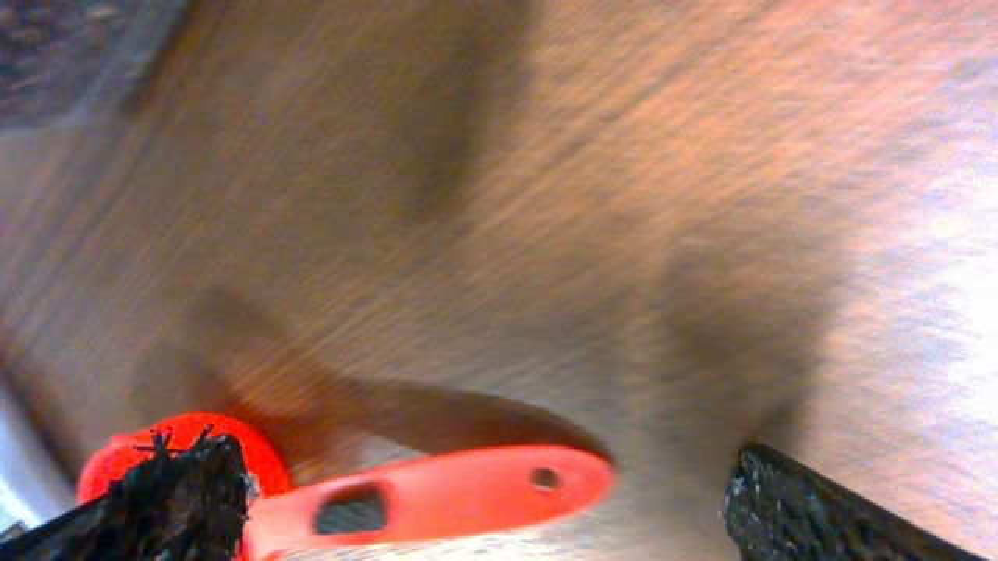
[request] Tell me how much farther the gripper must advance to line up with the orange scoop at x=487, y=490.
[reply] 1.4 centimetres forward.
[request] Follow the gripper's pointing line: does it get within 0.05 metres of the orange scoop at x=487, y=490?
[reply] yes
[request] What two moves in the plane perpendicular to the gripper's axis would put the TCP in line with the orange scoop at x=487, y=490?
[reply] 0.2 centimetres left / 2.2 centimetres down.
